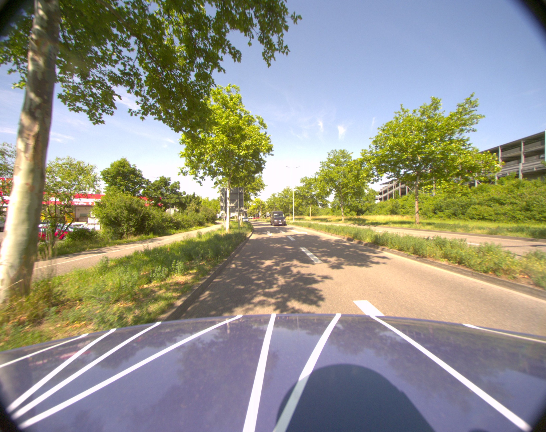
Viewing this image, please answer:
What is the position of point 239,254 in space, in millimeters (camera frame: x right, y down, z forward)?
(-1604, 1668, 8953)

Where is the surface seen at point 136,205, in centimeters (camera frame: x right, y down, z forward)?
(-1098, -99, 1532)

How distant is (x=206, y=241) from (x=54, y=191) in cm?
723

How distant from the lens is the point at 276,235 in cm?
1706

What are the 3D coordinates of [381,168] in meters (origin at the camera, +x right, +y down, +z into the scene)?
(10.26, -4.72, 18.36)

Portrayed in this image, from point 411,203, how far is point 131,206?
50.1 m

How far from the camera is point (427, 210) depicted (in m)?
35.5

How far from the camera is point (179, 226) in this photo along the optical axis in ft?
73.9

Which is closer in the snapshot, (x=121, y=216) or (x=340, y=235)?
(x=340, y=235)

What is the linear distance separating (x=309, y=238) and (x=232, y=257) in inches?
296

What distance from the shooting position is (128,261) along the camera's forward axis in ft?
23.9

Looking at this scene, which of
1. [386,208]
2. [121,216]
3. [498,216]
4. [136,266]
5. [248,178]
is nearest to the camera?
[136,266]

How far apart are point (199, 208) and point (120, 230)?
114 ft

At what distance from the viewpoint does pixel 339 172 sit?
30566 millimetres

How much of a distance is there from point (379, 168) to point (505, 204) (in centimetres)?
2130

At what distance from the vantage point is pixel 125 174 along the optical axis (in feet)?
80.5

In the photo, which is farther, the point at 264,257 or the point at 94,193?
the point at 94,193

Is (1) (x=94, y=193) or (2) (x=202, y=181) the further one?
(2) (x=202, y=181)

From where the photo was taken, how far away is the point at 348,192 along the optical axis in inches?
1411

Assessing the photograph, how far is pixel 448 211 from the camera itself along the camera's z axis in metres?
31.4

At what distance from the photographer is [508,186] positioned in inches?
1136

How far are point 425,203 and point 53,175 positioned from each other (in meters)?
53.3

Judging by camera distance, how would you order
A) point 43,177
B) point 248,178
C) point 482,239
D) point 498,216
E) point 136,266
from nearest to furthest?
point 136,266
point 43,177
point 482,239
point 248,178
point 498,216
